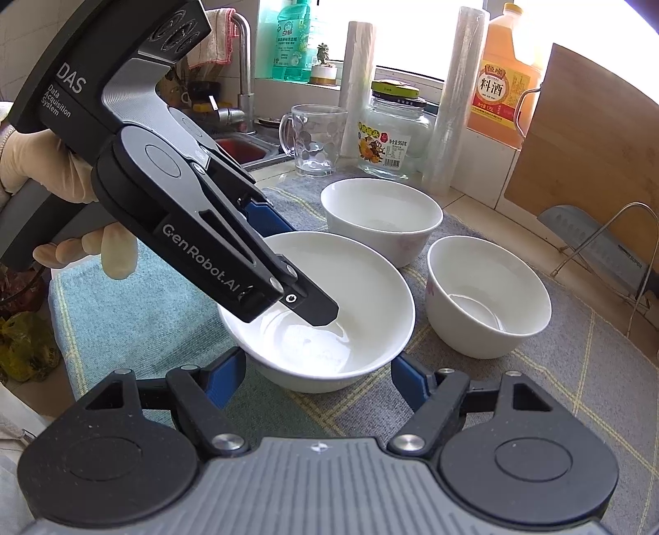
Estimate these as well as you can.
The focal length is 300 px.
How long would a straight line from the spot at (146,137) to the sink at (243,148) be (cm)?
51.2 centimetres

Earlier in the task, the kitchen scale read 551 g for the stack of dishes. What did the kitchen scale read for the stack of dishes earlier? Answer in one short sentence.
The kitchen scale read 551 g.

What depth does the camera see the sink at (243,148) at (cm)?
55.1 centimetres

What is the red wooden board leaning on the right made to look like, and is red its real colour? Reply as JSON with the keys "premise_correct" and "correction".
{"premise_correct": false, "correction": "The board leaning on the right is brown, not red, and looks like a plain wooden cutting board."}

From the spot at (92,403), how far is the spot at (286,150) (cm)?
44.2 centimetres

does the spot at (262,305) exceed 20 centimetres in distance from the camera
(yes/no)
no

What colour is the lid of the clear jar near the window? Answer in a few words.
Green and black

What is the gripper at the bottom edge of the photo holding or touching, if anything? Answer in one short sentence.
Its two jaws are on either side of a white bowl, though it isn't clear whether they are touching it.

